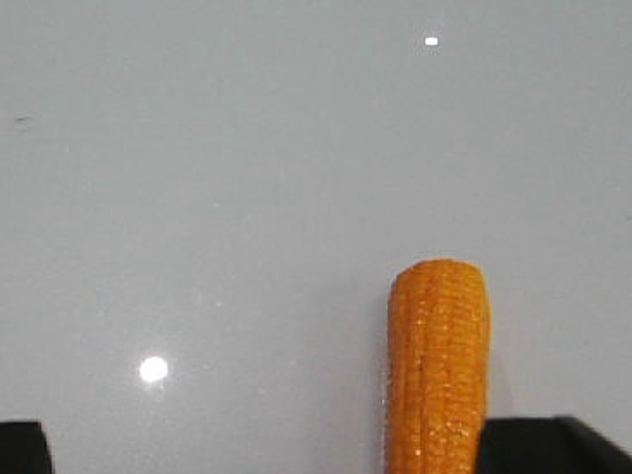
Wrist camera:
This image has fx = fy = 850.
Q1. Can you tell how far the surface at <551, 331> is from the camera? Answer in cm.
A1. 40.8 cm.

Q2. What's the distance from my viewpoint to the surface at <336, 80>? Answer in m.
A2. 0.525 m.

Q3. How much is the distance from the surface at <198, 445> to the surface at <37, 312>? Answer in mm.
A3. 112 mm.

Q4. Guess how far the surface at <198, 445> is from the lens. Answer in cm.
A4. 36.9 cm.

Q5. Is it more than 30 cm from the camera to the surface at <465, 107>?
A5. Yes.

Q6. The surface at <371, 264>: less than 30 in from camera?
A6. Yes.

